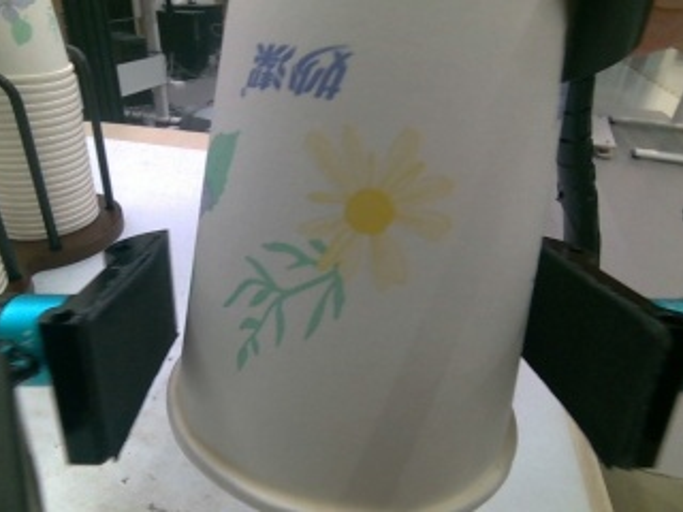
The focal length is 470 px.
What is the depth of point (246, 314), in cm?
7.6
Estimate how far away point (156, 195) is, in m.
0.424
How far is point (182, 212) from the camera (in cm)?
39.7
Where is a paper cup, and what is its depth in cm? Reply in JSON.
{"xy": [383, 169], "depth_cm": 6.6}
